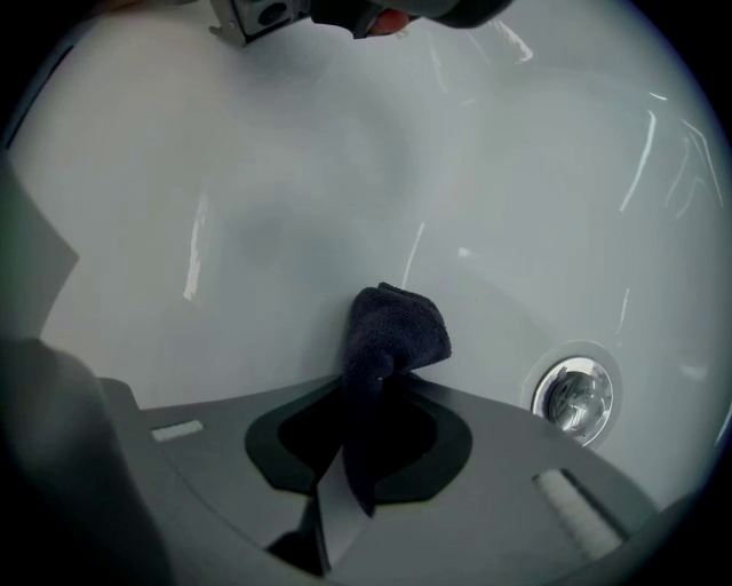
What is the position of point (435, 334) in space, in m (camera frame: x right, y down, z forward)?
(0.038, 0.024, 0.086)

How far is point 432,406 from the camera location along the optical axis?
2.41 inches

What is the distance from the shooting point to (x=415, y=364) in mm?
83

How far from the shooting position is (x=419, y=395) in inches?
2.80

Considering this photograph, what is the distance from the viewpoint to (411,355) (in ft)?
0.270

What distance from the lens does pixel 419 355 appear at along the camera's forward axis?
0.083m

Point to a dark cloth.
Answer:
[394, 333]

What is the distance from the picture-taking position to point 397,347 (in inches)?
3.24

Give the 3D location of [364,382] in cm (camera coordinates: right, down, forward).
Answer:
(0.1, 4.8, 8.2)

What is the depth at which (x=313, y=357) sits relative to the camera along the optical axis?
0.395 feet

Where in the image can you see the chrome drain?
(577, 396)

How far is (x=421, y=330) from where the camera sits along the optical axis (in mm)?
86
